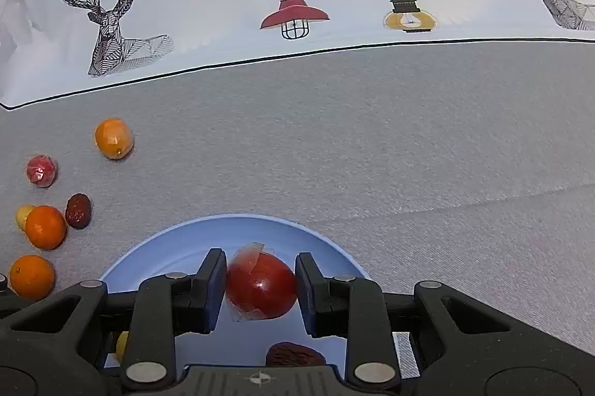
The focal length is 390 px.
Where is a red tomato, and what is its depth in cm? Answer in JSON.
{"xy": [266, 288], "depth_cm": 13.9}
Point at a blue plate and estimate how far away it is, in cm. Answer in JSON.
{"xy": [180, 248], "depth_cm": 25.4}
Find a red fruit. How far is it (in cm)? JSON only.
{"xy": [41, 169], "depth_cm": 33.3}
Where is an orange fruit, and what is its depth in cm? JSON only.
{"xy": [44, 223], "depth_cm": 28.1}
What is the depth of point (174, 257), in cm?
25.5
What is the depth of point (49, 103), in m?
0.447
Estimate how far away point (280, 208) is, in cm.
28.2
